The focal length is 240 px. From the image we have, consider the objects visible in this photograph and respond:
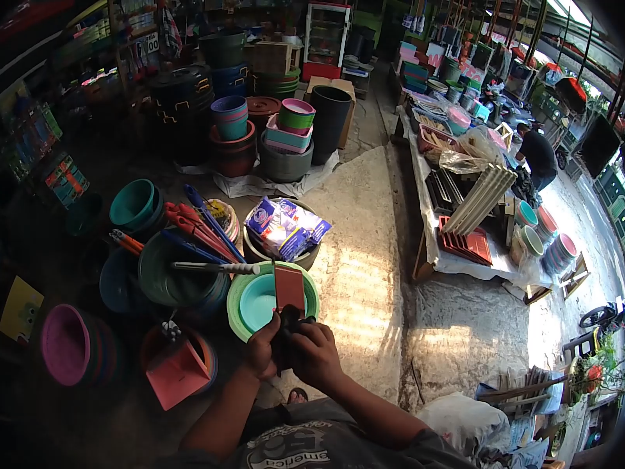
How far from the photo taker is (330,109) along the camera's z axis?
1602 mm

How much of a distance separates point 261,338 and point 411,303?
54.03 inches

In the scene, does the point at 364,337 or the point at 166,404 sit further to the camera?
the point at 364,337

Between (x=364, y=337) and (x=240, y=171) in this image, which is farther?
(x=240, y=171)

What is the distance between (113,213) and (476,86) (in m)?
4.220

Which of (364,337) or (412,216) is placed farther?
(412,216)

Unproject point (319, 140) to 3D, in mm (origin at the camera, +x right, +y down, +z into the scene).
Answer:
(56, -733, 1776)

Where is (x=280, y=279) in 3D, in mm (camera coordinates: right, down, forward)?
(-58, 83, 431)

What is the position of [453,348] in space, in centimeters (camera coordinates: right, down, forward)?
(94.2, 74.3, 126.4)

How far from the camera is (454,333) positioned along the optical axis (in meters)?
1.319

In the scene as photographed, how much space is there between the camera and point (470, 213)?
1.098 m

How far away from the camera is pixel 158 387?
0.696 meters

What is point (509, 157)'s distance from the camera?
1802 mm

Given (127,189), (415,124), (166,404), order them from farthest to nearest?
(415,124)
(127,189)
(166,404)

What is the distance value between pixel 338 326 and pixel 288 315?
3.426 ft

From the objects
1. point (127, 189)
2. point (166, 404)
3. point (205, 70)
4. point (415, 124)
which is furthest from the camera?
point (415, 124)

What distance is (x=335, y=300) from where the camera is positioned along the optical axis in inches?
55.23

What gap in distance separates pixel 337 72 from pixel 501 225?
106.11 inches

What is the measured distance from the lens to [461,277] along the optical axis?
60.57 inches

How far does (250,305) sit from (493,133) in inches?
112.19

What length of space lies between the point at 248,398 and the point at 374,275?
1.306 meters

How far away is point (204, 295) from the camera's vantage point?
2.543 ft

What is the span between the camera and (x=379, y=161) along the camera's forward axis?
2212 millimetres
